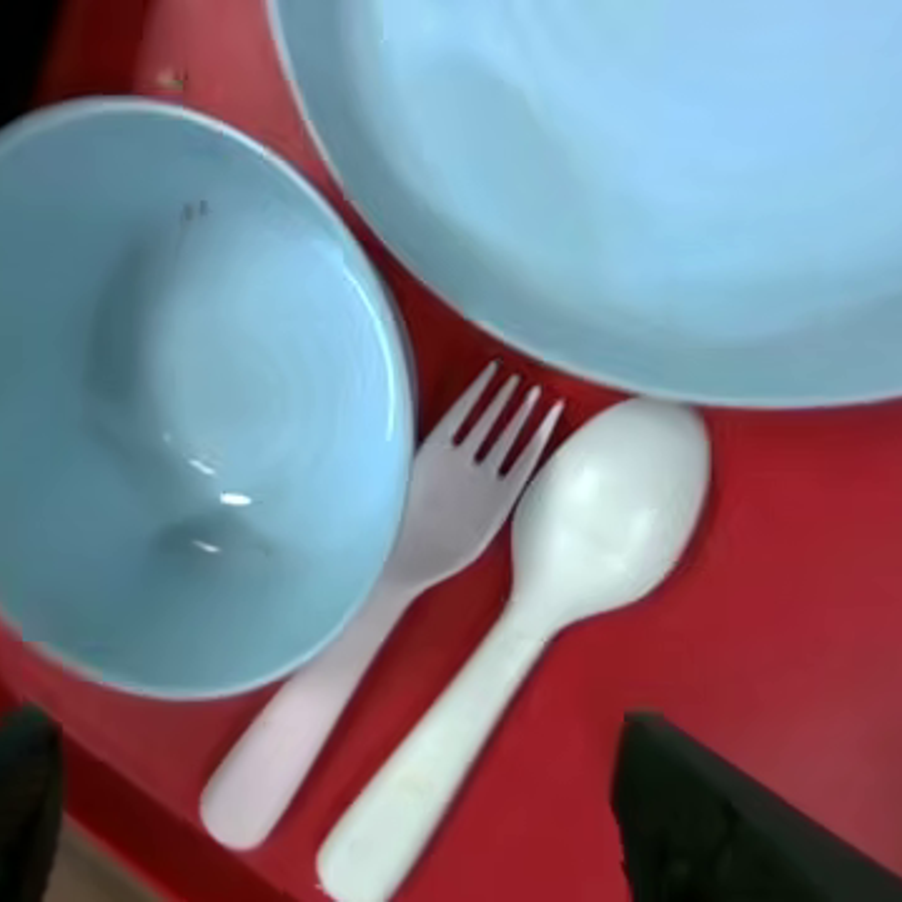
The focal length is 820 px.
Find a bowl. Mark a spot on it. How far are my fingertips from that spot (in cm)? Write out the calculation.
Where the fingertips would meet: at (334, 746), depth ≈ 9.5 cm
Bowl: at (144, 389), depth ≈ 21.3 cm
Forward = object depth - fingertip depth = 21.3 - 9.5 = 11.8 cm
Right of the fingertips ≈ -5.0 cm
Down from the fingertips ≈ -5.0 cm
Distance = sqrt(forward^2 + right^2 + down^2) = sqrt(11.8^2 + (-5.0)^2 + (-5.0)^2) = 13.8 cm
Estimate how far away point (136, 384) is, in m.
0.21
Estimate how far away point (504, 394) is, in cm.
18.2
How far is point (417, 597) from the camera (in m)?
0.20
